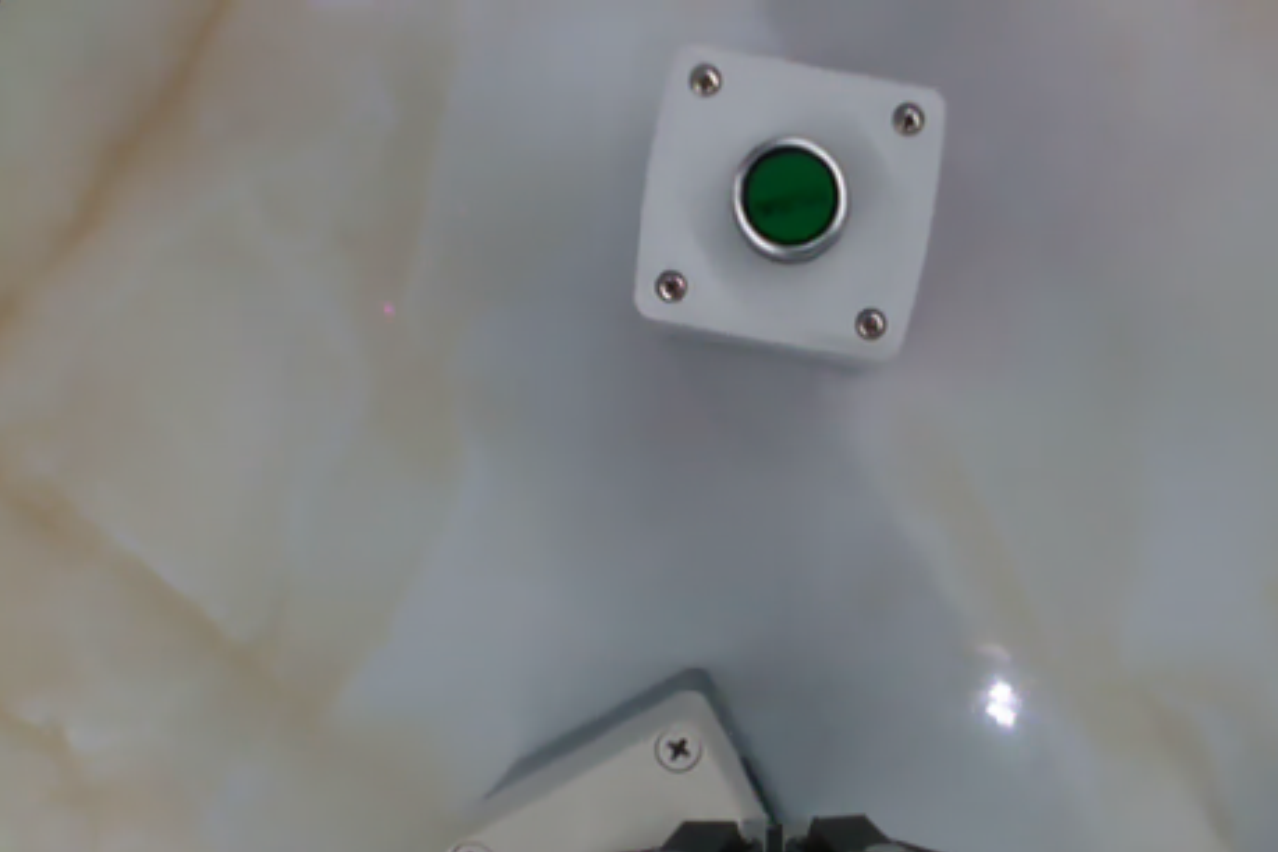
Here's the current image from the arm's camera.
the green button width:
26 mm.
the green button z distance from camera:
313 mm.
